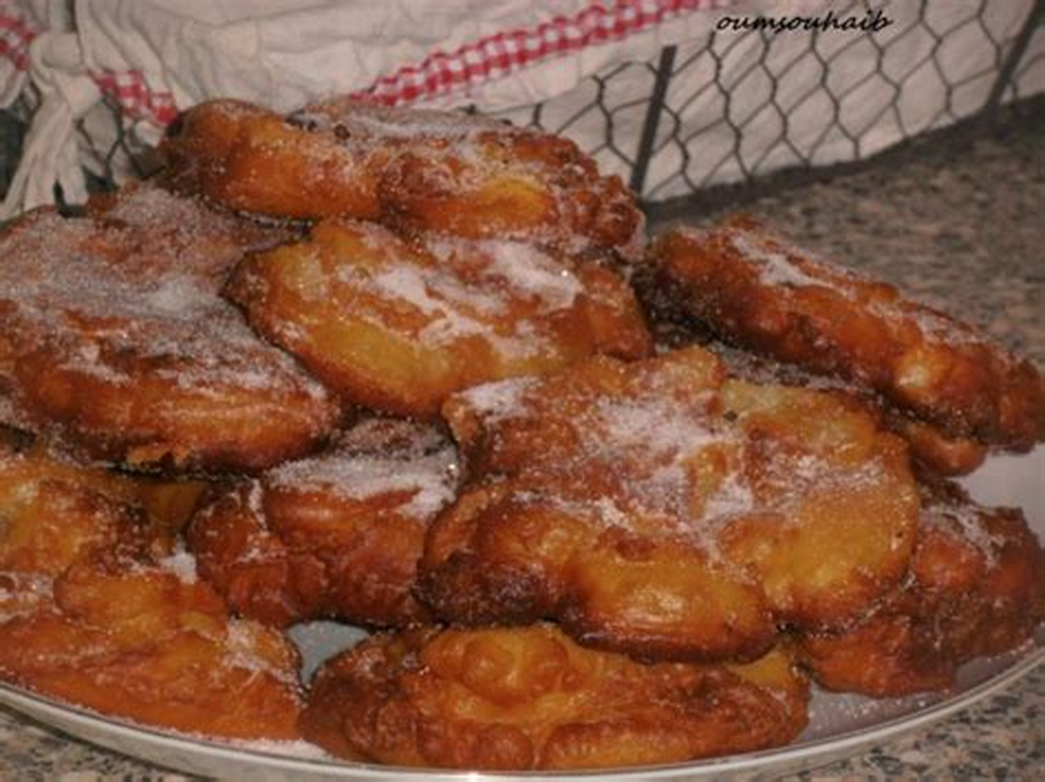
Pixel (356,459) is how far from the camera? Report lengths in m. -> ~0.484 m.
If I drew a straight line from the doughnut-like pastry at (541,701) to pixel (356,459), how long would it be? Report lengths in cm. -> ~6.9 cm.
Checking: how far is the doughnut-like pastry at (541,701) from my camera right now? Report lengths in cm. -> ~44.5 cm.
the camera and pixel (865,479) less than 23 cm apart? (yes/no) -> No.
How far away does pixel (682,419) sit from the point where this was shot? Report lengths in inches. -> ~18.3 in.
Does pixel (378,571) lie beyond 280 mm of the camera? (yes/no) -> Yes.
